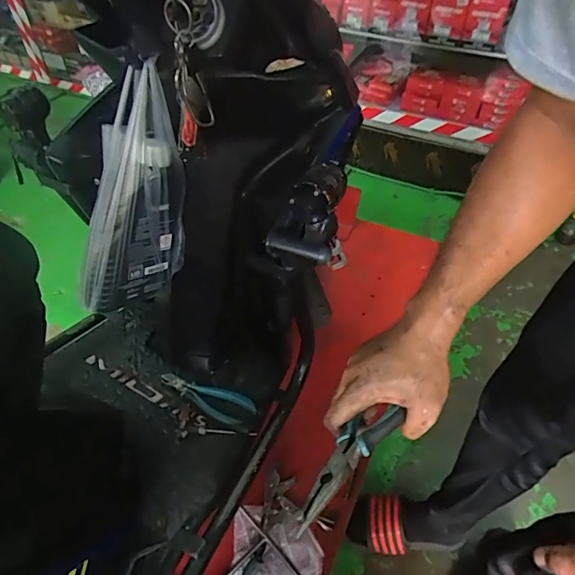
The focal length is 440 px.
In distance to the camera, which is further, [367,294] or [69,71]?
[69,71]

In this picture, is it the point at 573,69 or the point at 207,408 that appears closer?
the point at 573,69

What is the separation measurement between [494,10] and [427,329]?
4.594 feet

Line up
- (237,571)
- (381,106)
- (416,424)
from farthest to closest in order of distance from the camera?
(381,106)
(237,571)
(416,424)

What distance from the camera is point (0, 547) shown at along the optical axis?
36.5 centimetres

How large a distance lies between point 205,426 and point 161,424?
0.230ft

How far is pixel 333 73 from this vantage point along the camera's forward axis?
54.6cm

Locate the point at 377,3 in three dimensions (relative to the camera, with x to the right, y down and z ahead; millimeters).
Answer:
(280, -882, 1404)

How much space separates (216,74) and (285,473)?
0.785 metres

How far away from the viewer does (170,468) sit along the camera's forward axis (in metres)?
0.641

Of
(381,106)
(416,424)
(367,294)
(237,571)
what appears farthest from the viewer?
(381,106)

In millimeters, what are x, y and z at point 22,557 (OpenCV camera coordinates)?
(-233, 237, 383)

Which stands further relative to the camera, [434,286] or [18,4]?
[18,4]

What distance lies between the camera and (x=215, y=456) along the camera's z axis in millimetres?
672

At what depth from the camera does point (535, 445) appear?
0.662m

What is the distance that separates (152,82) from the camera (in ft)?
1.711

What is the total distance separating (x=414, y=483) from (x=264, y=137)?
34.94 inches

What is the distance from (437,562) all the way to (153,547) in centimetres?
70.0

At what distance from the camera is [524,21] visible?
0.325 m

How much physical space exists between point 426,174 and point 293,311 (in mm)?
1309

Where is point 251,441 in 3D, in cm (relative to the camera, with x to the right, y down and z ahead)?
(-5.7, 24.5, 69.8)

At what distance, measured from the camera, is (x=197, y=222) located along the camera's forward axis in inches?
25.94

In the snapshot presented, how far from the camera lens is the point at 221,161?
57.1 cm
